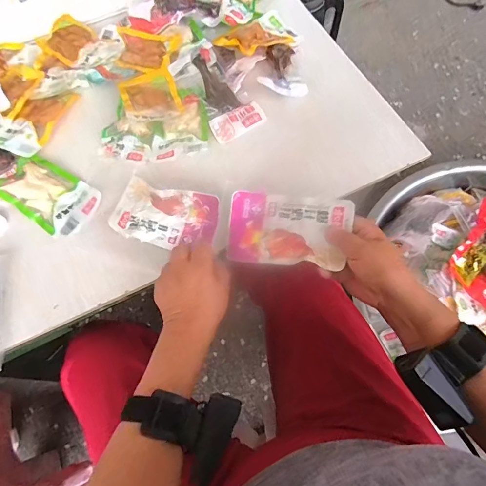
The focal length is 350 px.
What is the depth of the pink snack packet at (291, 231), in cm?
40.7
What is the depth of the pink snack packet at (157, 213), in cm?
44.9
